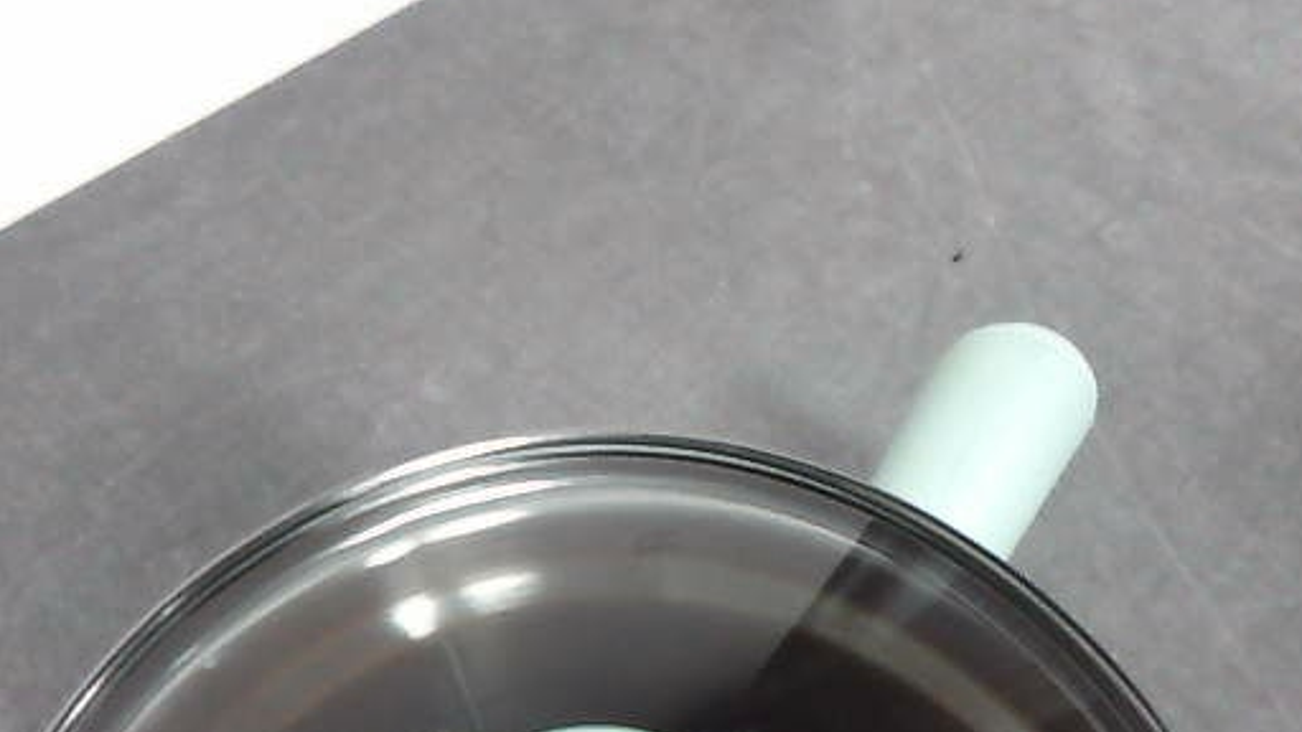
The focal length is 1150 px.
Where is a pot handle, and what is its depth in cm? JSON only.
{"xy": [1000, 418], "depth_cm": 22.1}
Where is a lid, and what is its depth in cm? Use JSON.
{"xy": [502, 593], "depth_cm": 17.0}
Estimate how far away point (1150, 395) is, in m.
0.37
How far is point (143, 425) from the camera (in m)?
0.39
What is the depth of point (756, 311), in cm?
40.2
